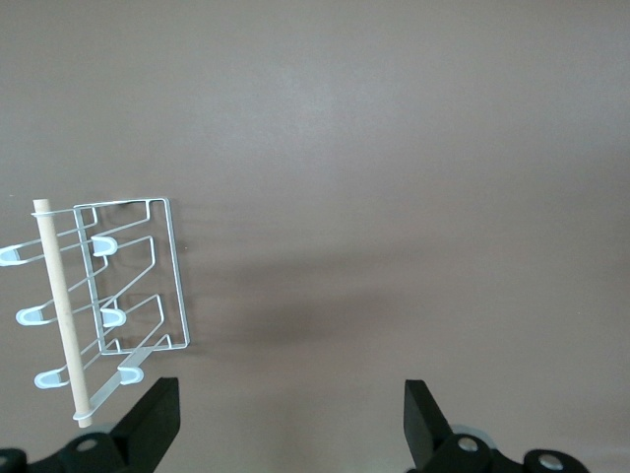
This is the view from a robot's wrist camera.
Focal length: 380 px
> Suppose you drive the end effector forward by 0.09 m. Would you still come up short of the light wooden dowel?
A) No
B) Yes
B) Yes
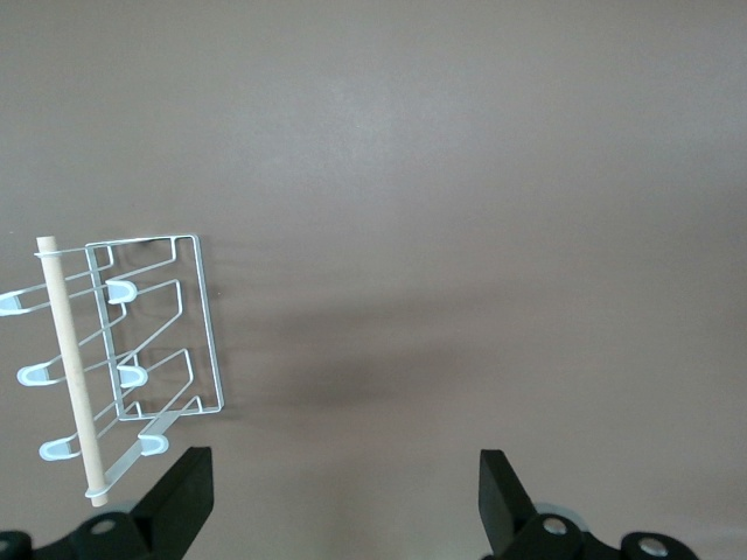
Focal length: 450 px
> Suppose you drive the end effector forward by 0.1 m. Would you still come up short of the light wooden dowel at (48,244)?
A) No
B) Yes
B) Yes
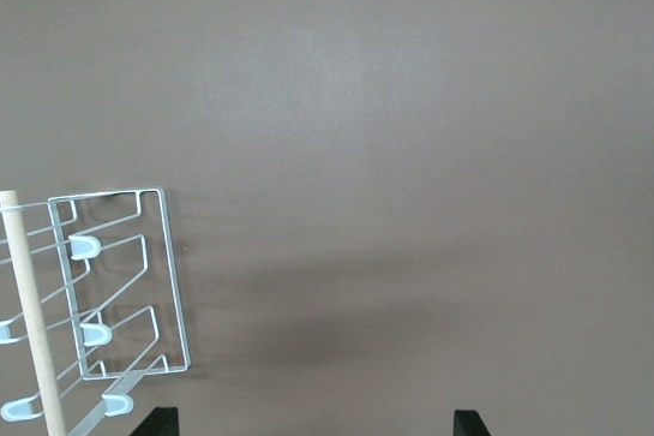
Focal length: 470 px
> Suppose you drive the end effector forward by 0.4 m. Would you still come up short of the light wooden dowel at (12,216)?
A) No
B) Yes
A) No
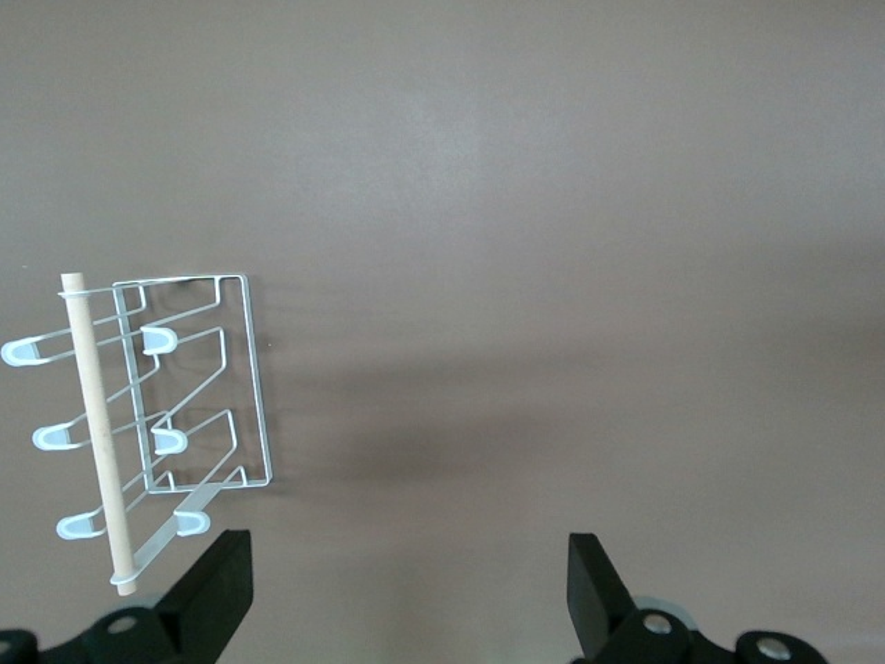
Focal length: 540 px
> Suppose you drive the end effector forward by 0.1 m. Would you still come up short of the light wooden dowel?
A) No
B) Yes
B) Yes
